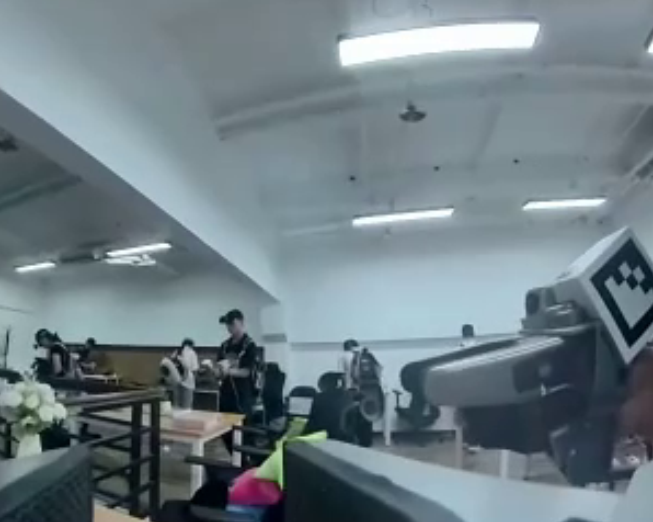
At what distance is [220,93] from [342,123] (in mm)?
1258

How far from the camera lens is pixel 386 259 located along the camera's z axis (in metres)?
5.258

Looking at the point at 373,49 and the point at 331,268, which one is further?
the point at 331,268

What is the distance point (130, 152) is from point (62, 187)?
2404mm

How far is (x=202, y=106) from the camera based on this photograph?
2.764 metres

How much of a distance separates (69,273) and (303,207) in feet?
13.626

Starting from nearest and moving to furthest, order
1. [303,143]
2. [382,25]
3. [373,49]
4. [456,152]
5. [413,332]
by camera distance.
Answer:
[373,49]
[382,25]
[303,143]
[456,152]
[413,332]

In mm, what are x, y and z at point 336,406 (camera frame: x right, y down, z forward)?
(68, 602, 1369)

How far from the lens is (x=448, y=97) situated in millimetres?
3014

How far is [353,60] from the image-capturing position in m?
1.830

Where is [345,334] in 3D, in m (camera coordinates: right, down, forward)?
(0.300, 1.072, 5.041)

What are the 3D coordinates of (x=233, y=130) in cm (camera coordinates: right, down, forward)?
(-82.7, -128.5, 305.9)

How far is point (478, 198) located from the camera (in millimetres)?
5071

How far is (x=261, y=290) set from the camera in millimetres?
4190

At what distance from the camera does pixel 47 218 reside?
3594 millimetres

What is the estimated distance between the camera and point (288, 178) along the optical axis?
4.148 m

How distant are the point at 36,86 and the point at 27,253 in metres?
5.041

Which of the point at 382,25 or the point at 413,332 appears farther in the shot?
the point at 413,332

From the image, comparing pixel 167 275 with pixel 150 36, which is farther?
pixel 167 275

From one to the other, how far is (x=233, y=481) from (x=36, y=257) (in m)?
5.410

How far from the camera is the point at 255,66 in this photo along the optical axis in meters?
2.613

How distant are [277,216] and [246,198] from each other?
3.719 feet

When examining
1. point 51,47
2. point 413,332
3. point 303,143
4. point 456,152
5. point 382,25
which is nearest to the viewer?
point 51,47
